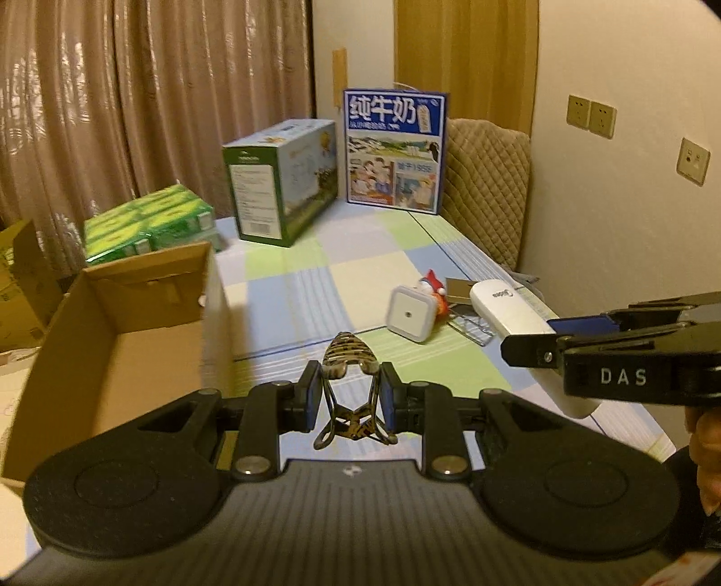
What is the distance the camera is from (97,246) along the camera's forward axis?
48.8 cm

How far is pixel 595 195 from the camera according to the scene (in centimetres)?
75.3

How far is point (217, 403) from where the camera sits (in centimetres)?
8.9

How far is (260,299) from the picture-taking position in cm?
52.5

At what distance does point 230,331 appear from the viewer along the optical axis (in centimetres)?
45.5

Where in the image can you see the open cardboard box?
(59,343)

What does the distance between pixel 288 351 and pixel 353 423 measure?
321 mm

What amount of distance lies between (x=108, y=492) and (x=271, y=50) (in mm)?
1647

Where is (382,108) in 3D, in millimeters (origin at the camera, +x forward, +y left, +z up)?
(649, -65, 379)

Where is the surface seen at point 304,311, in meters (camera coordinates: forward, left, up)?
(0.502, 0.072, -0.039)

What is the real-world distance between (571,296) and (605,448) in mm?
1087

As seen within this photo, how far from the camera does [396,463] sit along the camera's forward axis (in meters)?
0.06

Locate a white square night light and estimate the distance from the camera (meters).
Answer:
(411, 314), 0.441 meters

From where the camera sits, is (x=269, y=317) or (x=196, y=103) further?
(x=196, y=103)

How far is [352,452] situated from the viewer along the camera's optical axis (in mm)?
312

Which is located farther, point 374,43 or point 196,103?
point 196,103

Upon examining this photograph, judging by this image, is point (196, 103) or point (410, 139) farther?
point (196, 103)

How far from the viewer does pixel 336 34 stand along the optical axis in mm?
945

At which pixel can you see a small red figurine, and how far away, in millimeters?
(436,287), 475 millimeters

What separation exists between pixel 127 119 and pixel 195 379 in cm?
133.0
